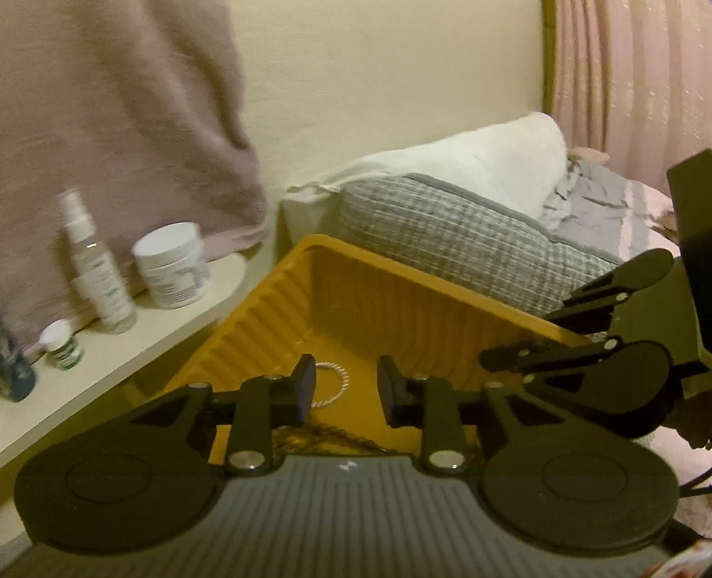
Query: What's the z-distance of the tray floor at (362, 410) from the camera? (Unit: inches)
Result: 10.4 in
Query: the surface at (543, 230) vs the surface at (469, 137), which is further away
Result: the surface at (469, 137)
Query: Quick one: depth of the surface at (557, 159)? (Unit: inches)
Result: 42.0 in
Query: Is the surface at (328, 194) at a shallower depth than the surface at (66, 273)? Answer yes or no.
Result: no
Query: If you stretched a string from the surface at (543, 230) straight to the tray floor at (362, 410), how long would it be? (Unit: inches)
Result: 9.6 in
